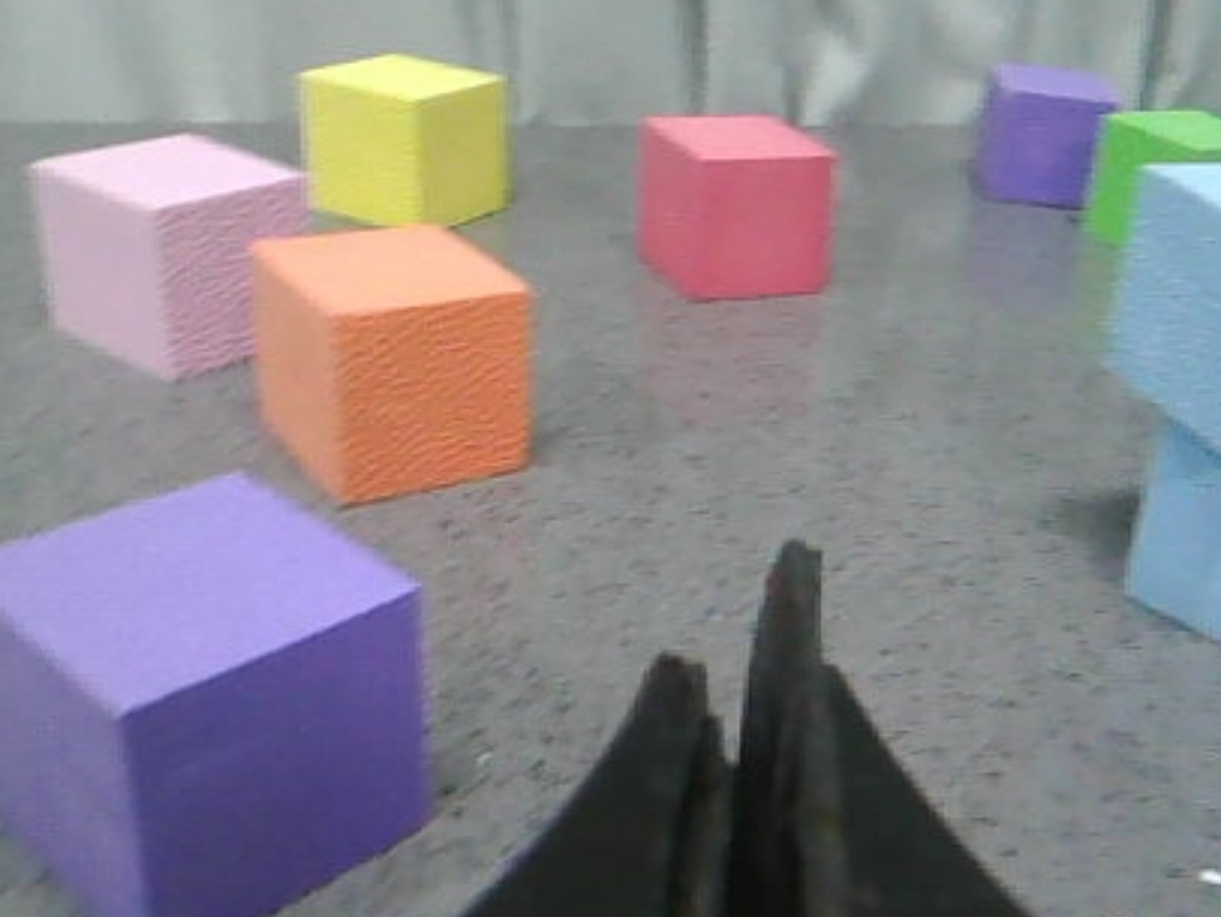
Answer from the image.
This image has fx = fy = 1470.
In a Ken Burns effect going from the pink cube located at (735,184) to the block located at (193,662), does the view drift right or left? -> Left
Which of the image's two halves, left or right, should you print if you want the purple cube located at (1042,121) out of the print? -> Left
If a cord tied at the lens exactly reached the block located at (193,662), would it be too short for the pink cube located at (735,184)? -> Yes
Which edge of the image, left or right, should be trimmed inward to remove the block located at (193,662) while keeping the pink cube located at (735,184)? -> Left
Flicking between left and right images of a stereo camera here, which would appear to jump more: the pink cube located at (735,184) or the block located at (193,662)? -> The block
